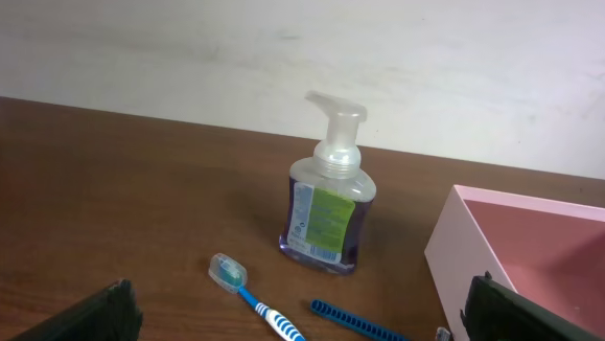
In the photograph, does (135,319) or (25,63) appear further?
(25,63)

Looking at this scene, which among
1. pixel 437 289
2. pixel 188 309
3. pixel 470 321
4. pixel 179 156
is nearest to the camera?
pixel 470 321

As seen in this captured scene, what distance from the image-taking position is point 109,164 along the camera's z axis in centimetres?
46.2

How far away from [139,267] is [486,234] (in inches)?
13.95

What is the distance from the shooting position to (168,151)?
52.1 cm

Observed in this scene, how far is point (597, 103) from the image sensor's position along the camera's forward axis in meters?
0.584

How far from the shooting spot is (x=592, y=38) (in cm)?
53.5

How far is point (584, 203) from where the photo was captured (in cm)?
55.2

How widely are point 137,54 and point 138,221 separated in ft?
1.098

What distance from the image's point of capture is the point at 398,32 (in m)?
0.541

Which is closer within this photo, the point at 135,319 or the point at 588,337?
the point at 588,337

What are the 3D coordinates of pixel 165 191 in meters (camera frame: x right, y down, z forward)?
(-0.171, 0.027, 0.426)

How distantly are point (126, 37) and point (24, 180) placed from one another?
0.279 meters

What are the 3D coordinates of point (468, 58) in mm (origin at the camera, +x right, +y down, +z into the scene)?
(274, -185, 556)

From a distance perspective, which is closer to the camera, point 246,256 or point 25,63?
point 246,256

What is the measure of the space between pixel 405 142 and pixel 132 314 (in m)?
0.600

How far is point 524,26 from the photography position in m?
0.530

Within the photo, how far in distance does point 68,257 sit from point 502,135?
0.677m

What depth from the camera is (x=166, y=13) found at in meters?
0.539

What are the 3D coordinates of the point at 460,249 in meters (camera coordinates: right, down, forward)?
(0.142, 0.071, 0.302)

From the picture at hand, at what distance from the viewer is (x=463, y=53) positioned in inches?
21.79

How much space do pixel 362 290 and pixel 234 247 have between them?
137 millimetres

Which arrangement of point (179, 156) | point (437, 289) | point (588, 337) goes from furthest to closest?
1. point (179, 156)
2. point (437, 289)
3. point (588, 337)
